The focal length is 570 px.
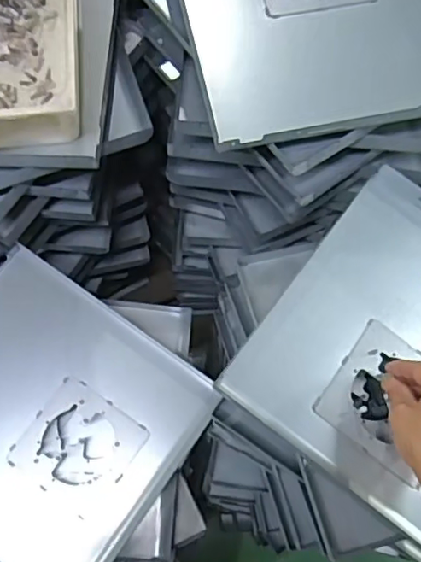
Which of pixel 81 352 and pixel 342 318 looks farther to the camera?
pixel 81 352

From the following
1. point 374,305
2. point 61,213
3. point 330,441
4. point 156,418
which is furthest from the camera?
point 61,213

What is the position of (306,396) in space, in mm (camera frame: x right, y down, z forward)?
(99, 120, 585)

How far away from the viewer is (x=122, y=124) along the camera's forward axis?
0.71 metres

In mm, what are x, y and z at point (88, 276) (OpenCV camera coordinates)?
(-226, -7, 1046)

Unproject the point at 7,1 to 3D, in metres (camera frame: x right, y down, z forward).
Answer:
(-0.249, -0.340, 0.706)

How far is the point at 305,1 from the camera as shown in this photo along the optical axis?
690 mm

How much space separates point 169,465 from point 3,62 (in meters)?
0.53

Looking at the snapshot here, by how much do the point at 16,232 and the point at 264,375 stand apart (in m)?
0.39

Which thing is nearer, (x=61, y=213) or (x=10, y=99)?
(x=10, y=99)

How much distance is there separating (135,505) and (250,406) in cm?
22.6

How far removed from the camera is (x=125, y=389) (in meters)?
0.71

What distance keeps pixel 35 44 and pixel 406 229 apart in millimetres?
493

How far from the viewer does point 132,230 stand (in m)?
1.00

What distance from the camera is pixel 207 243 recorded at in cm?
91.3

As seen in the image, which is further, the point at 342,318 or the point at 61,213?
the point at 61,213

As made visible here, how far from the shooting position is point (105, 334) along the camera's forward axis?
2.403 ft

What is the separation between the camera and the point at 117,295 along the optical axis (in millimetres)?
1284

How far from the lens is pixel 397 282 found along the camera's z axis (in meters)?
0.65

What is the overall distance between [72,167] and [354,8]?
0.38 meters

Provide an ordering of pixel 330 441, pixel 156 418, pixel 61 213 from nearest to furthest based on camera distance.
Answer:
pixel 330 441
pixel 156 418
pixel 61 213

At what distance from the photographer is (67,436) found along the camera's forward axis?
73.7cm

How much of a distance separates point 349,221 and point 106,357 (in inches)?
13.45
